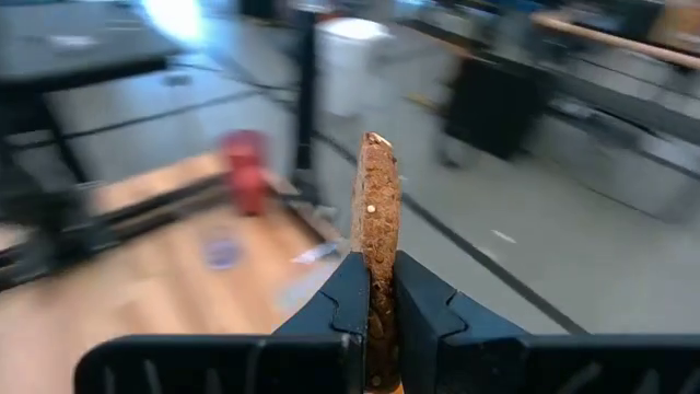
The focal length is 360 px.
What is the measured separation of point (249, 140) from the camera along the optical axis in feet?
2.150

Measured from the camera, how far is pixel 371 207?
103 mm

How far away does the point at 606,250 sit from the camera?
1.927 metres

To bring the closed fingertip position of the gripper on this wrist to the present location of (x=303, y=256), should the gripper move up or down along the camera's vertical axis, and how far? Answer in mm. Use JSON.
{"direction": "down", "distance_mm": 83}

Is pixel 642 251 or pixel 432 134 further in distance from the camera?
pixel 432 134

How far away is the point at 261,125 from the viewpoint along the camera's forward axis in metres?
2.573

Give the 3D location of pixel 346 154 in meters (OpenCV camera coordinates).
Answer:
(-0.003, -0.309, 2.403)

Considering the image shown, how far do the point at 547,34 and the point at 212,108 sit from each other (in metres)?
2.345

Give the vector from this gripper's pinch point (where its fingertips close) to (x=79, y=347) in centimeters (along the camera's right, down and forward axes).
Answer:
(-38.5, 18.7, 38.6)

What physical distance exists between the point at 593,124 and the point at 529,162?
607mm

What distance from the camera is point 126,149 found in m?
2.244

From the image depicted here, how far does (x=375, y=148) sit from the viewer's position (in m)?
0.116

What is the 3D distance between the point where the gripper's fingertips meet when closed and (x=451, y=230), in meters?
1.929

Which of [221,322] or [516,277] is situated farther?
[516,277]

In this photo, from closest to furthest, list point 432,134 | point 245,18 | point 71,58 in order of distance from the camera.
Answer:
point 71,58, point 432,134, point 245,18

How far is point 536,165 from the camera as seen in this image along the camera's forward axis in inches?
98.20

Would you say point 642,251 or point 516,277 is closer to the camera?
point 516,277

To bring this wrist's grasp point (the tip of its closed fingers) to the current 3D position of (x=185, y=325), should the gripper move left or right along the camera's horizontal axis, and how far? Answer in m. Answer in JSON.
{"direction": "left", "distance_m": 0.252}

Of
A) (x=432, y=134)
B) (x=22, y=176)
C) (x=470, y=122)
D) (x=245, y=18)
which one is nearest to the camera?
(x=22, y=176)

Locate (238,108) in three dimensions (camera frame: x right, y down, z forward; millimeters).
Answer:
(-832, -711, 2752)

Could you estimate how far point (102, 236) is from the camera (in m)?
0.614

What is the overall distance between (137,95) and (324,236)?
283.3cm

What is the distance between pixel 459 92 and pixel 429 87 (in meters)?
1.039

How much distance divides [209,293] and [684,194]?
3022 millimetres

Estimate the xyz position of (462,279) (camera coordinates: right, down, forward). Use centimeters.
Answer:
(55.5, 37.8, 170.7)

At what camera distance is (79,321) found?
1.717 ft

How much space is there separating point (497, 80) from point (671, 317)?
1535 millimetres
